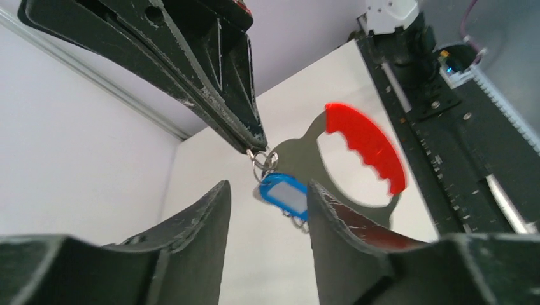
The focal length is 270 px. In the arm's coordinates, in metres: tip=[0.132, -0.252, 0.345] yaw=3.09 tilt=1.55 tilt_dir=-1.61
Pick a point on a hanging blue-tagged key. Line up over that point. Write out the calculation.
Hanging blue-tagged key: pixel (283, 196)
Going straight down, the gripper lands at: (271, 188)
Error right in the picture ≈ 0.002 m
Error up in the picture ≈ -0.001 m
Picture right, in the arm's axes = (cos(yaw), sin(yaw)) = (cos(3.09), sin(3.09)) = (-0.999, 0.052)
Picture up, in the arm's axes = (-sin(yaw), cos(yaw)) = (-0.052, -0.999)
Move = error right * picture right + error up * picture up = 0.002 * (-0.999, 0.052) + (-0.001) * (-0.052, -0.999) = (-0.002, 0.001) m
Target = tip + move = (0.132, -0.252) + (-0.002, 0.001) = (0.130, -0.251) m
Length of the move = sqrt((-0.002)^2 + 0.001^2) = 0.002 m
Lined up to begin with (within 0.02 m)? 0.002 < 0.02, so yes
